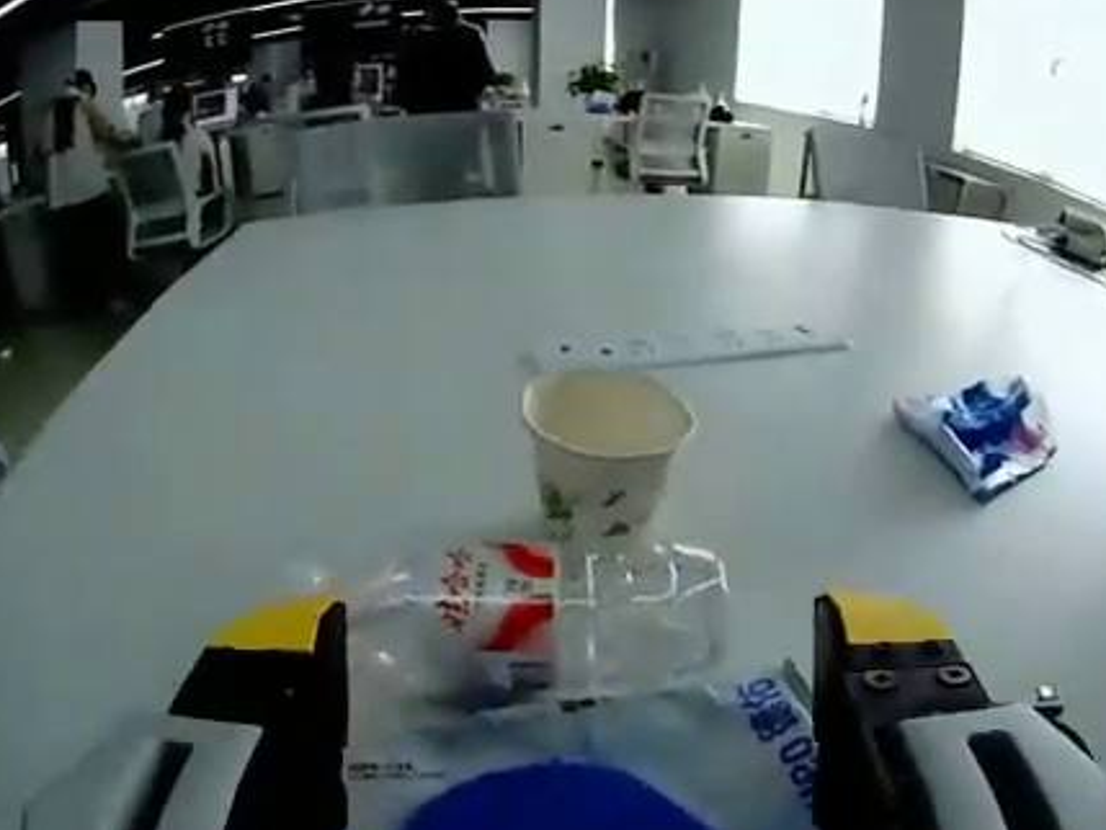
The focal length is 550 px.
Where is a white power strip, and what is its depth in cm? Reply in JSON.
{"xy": [790, 338], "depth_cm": 47.4}
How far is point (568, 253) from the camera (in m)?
0.652
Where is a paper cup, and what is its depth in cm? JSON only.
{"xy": [607, 429], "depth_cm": 25.1}
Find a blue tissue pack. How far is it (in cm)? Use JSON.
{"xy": [986, 429], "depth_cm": 31.3}
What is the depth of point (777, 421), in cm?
36.3
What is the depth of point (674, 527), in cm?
27.5
